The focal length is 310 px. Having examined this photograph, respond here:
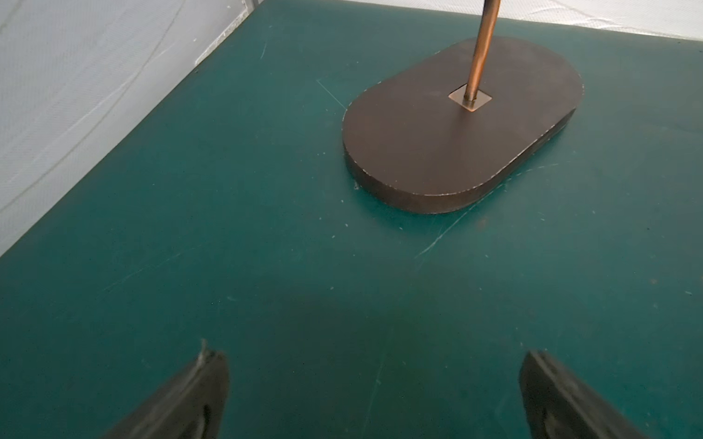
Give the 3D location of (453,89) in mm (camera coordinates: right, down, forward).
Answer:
(79, -95, 231)

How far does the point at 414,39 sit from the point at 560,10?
6.65 inches

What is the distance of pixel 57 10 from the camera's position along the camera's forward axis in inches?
9.03

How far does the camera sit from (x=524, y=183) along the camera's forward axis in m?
0.204

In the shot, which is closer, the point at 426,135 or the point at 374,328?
the point at 374,328

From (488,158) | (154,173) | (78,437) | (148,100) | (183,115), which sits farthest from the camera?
(148,100)

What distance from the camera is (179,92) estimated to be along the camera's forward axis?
28.8 cm

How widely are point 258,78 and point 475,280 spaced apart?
250 millimetres

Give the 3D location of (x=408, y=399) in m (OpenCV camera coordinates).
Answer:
(0.026, 0.076, 0.147)

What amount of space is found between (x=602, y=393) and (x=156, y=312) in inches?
8.74

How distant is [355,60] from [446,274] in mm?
218

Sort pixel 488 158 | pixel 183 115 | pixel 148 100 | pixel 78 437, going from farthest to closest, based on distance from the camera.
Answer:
pixel 148 100
pixel 183 115
pixel 488 158
pixel 78 437

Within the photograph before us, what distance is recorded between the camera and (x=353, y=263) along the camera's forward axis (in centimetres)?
18.2

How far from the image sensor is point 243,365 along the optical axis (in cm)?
16.1

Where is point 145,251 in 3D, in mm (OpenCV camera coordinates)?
(-122, 17, 198)

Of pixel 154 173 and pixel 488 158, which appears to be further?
pixel 154 173

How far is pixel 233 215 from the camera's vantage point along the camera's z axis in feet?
0.677

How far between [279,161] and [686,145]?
304 mm

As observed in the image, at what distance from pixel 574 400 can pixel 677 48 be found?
397 mm

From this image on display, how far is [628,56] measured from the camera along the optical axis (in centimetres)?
27.3

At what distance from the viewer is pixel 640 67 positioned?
0.866 ft

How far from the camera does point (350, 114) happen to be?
0.734 feet

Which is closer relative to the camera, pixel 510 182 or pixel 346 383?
pixel 346 383
